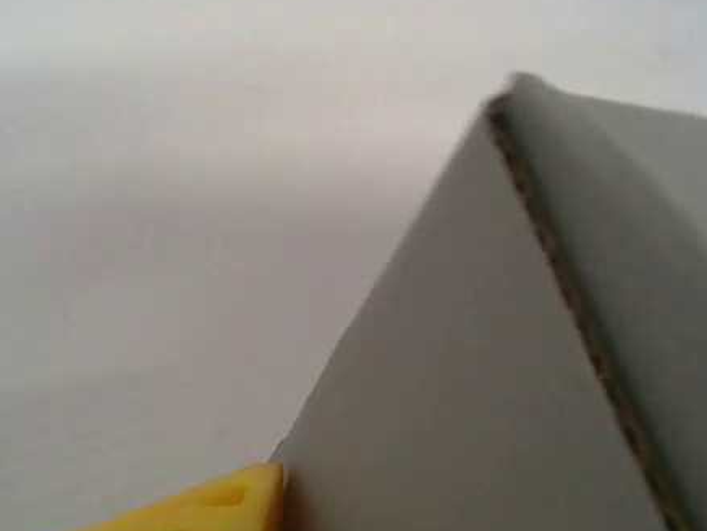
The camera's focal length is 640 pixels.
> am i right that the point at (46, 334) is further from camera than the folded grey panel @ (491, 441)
yes
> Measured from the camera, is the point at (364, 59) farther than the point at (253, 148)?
yes
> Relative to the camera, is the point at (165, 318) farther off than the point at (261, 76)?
no
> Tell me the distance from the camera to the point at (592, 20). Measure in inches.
11.1
